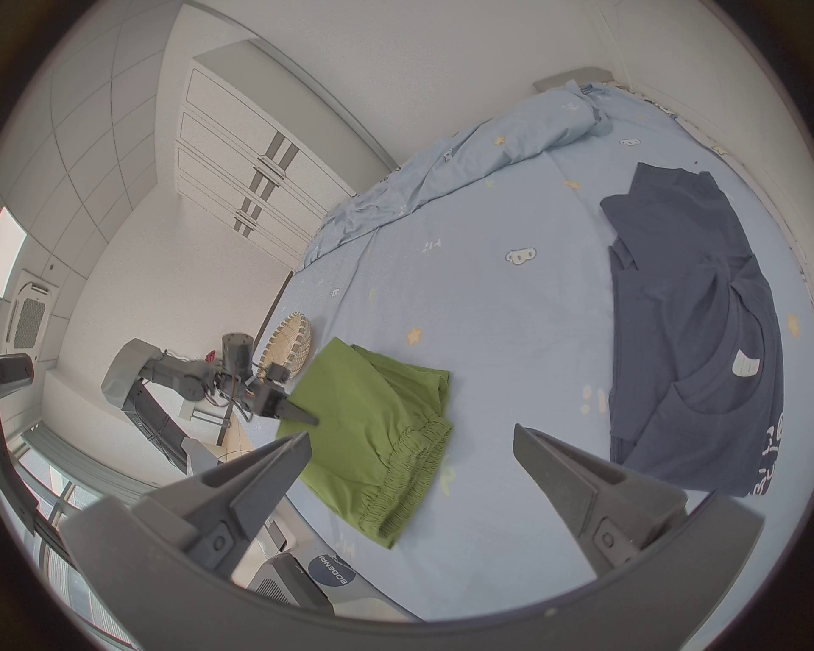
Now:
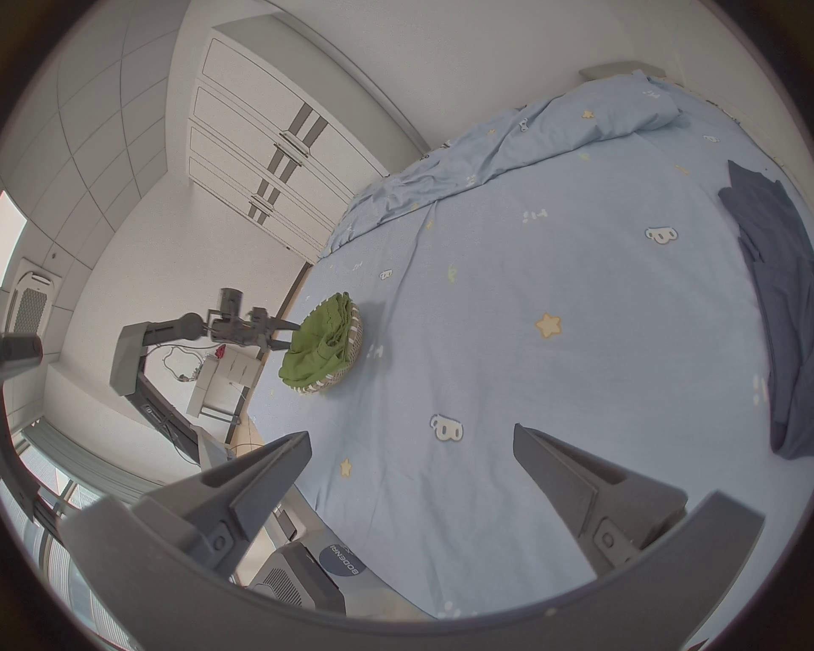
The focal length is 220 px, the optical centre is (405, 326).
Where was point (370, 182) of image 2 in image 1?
[339, 201]
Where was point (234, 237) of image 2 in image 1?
[221, 248]
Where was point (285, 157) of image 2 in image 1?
[264, 178]
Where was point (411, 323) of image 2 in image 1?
[341, 333]
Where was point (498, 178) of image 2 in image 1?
[423, 207]
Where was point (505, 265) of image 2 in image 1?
[402, 289]
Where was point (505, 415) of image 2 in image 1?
hidden
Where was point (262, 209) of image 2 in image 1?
[246, 223]
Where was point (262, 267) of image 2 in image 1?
[249, 276]
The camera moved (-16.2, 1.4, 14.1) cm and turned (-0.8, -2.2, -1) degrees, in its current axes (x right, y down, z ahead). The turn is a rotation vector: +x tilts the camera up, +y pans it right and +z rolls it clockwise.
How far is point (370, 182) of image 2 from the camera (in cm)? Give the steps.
Match in image 1: (339, 201)
Lens distortion: too large to triangulate
Depth: about 124.7 cm
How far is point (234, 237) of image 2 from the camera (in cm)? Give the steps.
Match in image 1: (221, 248)
Lens distortion: too large to triangulate
Depth: about 218.3 cm
